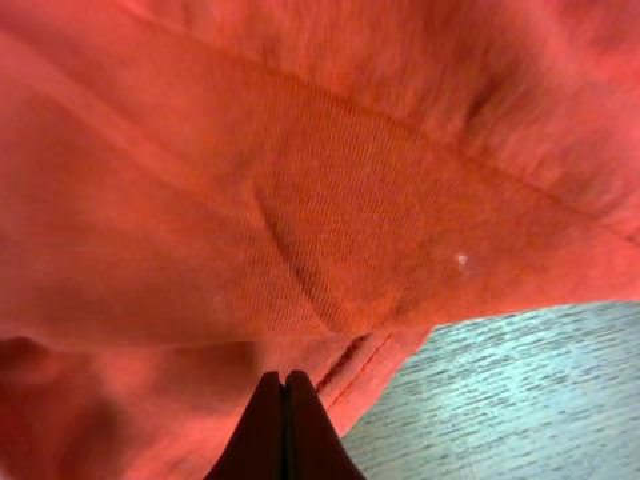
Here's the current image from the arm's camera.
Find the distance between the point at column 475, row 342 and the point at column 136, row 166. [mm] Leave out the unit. 97
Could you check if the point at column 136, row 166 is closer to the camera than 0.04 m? no
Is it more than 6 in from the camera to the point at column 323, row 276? no
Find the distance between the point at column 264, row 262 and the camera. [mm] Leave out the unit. 95
